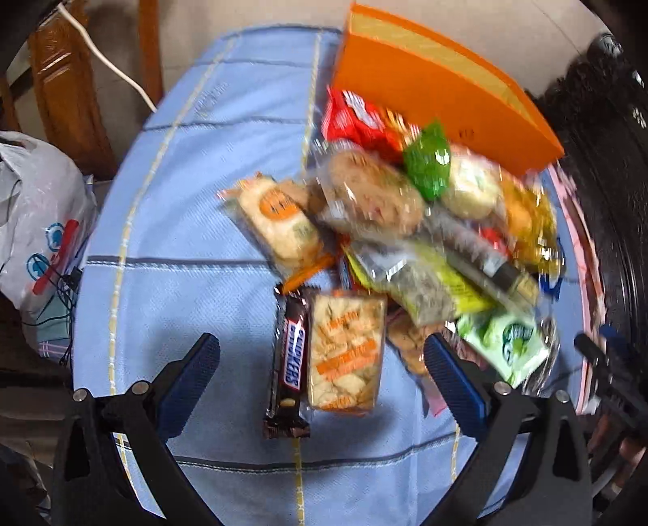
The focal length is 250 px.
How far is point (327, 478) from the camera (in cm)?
14.1
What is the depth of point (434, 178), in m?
0.161
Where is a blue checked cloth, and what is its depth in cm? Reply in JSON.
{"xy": [172, 272], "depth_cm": 16.7}
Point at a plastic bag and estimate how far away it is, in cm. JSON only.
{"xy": [372, 201], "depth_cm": 13.6}
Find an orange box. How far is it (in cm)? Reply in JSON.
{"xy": [399, 64], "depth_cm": 16.5}
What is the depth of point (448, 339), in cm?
15.1
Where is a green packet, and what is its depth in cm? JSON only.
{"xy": [509, 340], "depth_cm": 15.3}
